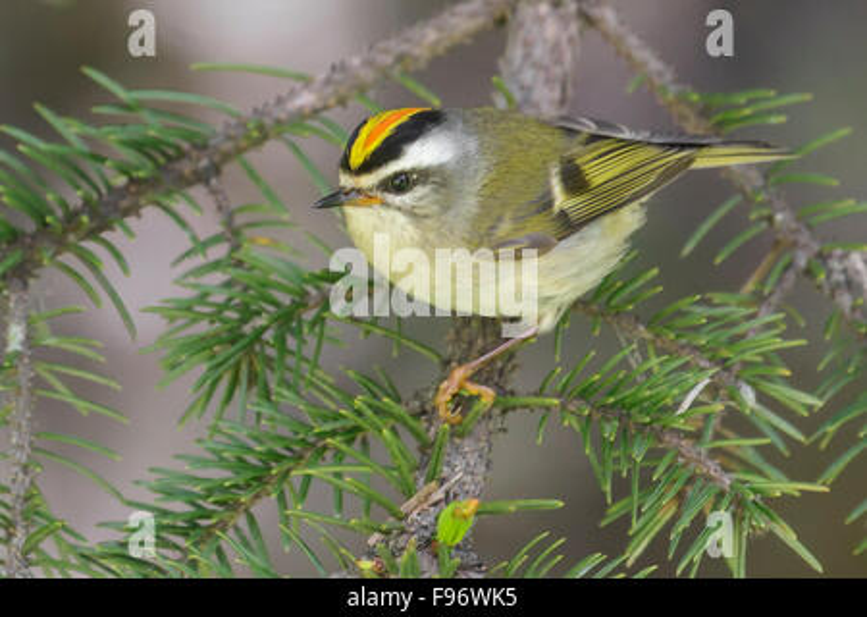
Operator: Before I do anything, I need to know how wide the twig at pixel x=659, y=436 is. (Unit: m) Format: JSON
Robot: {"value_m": 0.003}
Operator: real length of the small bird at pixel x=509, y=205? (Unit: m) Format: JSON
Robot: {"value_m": 0.098}
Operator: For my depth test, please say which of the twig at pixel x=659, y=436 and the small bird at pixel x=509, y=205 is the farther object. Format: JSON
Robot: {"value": "small bird"}
